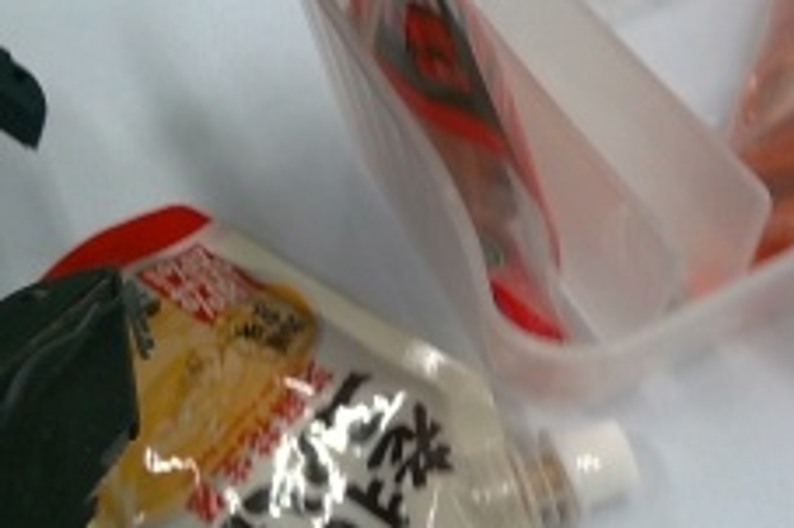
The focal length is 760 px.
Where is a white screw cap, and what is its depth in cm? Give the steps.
Location: (589, 449)
Opposite edges: (583, 428), (614, 498)
Size in the image = √((614 − 583)² + (498 − 428)²) = 77 px
Actual size ≈ 1.7 cm
Depth = focal length × actual size ÷ size in the image = 760 × 1.7 ÷ 77 = 16.8 cm
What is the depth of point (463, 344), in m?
0.212
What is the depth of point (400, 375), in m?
0.196
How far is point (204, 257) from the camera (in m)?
0.223
